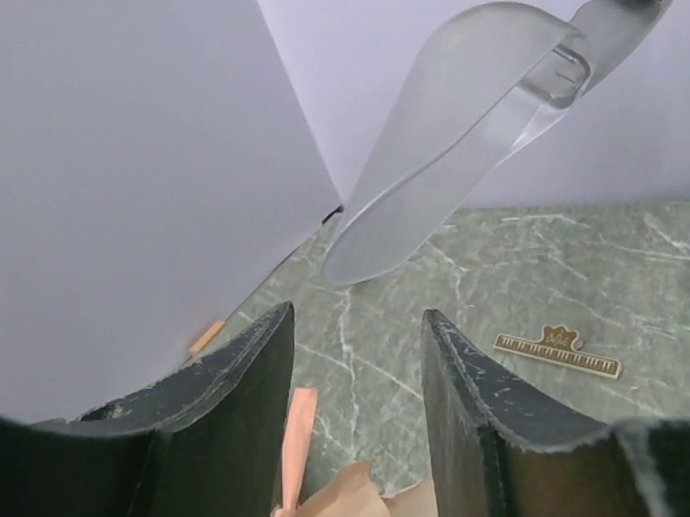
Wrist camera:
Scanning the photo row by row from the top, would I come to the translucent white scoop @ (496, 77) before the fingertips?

Yes.

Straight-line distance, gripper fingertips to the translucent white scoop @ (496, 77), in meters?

Approximately 0.089 m.

